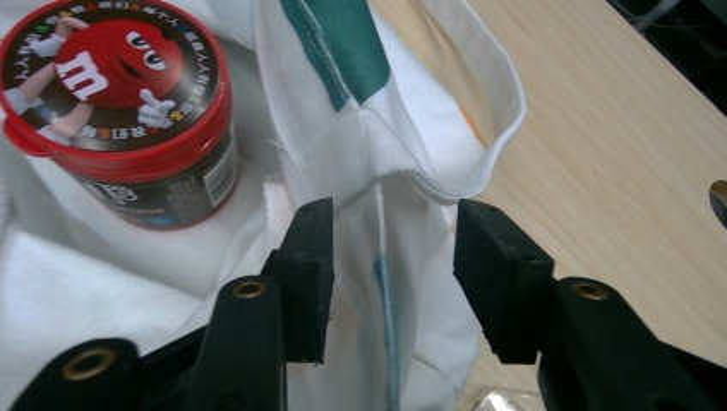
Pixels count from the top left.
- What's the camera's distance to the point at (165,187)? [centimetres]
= 13.1
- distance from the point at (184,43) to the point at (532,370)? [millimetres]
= 219
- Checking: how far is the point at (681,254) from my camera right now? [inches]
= 10.1
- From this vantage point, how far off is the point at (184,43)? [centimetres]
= 12.5
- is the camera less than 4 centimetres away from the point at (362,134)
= No
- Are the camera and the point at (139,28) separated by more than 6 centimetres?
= Yes
